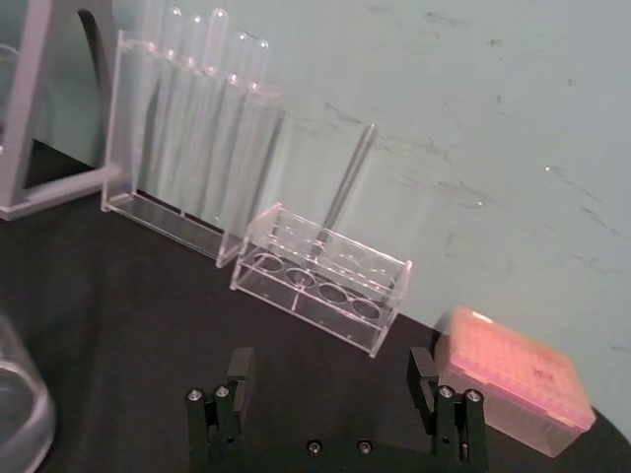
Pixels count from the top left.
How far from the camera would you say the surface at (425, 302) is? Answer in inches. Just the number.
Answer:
17.0
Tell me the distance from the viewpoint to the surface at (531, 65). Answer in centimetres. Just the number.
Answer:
32.2
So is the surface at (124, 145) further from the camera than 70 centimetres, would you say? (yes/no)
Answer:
No
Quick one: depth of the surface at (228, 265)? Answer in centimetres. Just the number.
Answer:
41.4
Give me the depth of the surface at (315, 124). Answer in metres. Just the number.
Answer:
0.399
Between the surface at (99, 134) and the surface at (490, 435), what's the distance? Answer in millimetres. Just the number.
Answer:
550
